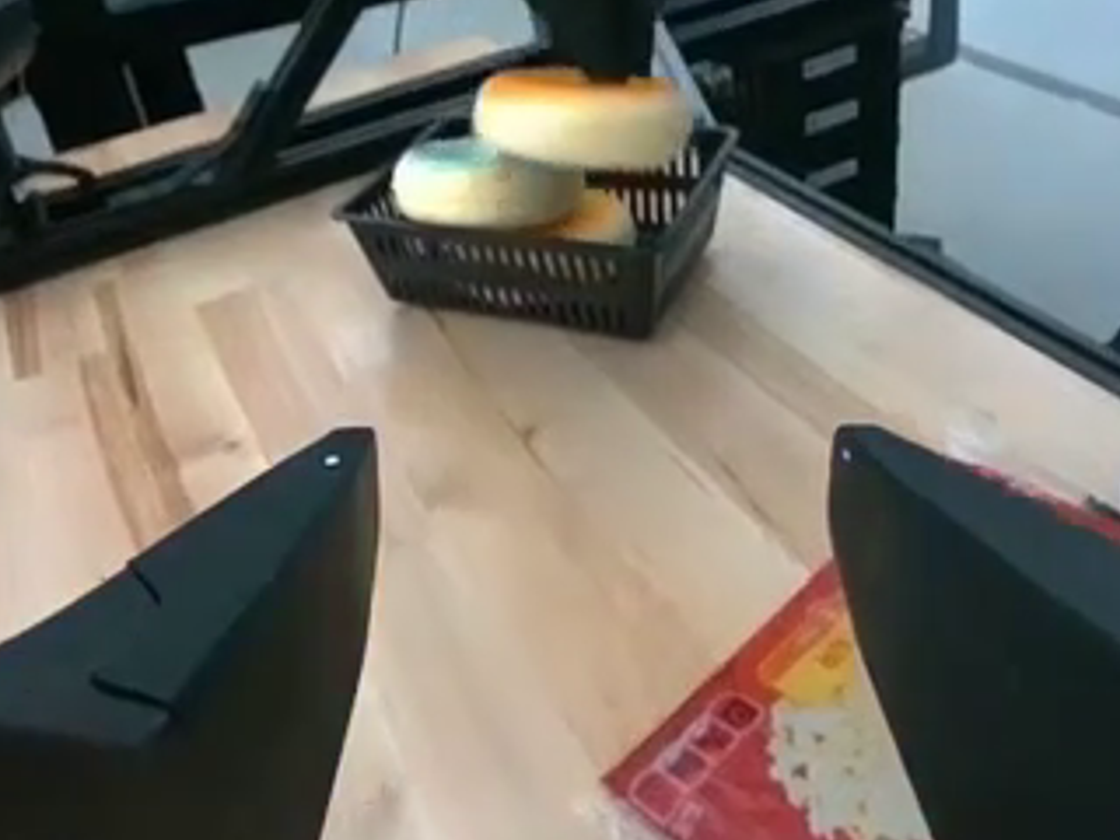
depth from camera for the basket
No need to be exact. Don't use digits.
forty-six centimetres

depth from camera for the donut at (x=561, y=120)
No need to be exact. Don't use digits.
forty-one centimetres

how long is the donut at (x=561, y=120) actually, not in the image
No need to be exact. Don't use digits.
eight centimetres

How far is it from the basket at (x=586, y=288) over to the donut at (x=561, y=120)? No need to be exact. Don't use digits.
eight centimetres

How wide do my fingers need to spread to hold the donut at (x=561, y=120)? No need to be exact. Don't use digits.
three centimetres

